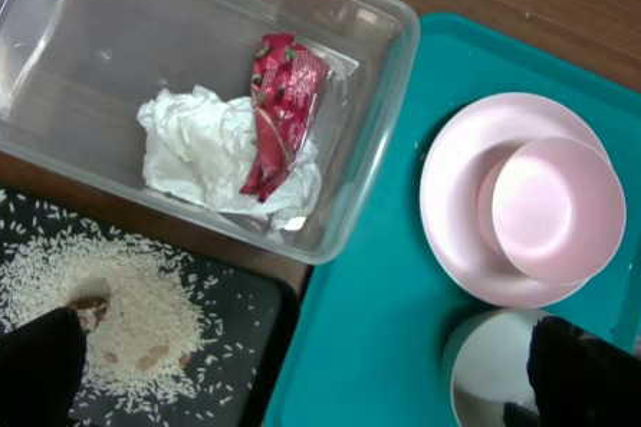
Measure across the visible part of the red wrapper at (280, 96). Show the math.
True size ≈ 12.1 cm
Endpoints: (247, 192), (299, 44)
Size in pixels = √((299 − 247)² + (192 − 44)²) = 157 px
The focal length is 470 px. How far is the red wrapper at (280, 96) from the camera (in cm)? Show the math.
Depth = focal length × true size / size in pixels = 470 × 12.1 / 157 = 36.2 cm
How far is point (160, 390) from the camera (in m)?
0.37
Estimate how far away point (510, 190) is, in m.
0.41
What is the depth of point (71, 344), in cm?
9.1
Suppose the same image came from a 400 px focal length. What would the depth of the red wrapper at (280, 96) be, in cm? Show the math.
Depth = focal length × true size / size in pixels = 400 × 12.1 / 157 = 30.8 cm
